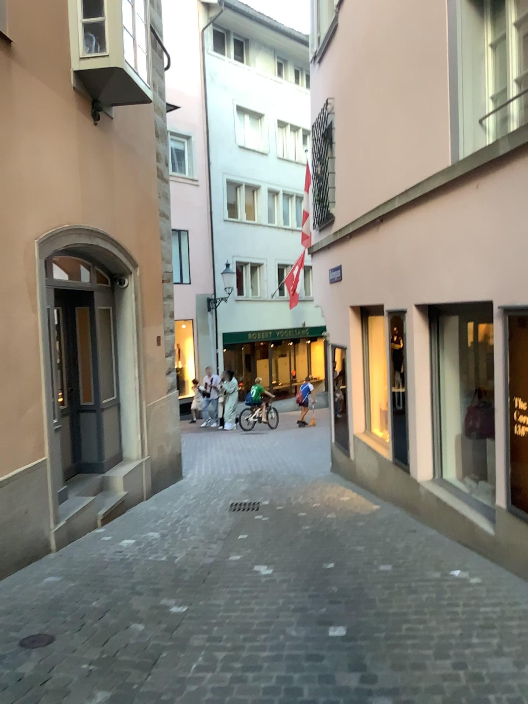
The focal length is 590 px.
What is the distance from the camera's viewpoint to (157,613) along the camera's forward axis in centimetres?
356

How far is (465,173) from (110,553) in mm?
4092

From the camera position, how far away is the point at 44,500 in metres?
4.72

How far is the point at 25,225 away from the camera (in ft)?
15.5

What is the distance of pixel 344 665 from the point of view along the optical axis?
2.83 meters

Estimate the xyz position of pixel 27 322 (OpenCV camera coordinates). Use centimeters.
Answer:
(-185, -18, 461)

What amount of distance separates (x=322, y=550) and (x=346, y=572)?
56 cm

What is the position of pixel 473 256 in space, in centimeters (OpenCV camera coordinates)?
(157, -66, 439)

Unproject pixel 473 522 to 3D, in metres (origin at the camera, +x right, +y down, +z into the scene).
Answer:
(1.71, 1.45, 4.77)

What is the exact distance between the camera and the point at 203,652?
3.03 m

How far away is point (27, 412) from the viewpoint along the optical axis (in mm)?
4629

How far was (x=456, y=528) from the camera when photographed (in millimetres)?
4891

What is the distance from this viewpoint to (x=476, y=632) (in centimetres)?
311

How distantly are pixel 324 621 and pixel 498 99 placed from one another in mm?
3772

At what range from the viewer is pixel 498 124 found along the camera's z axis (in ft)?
14.0

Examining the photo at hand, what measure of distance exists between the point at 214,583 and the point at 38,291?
2.65 metres

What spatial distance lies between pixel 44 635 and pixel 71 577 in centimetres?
101
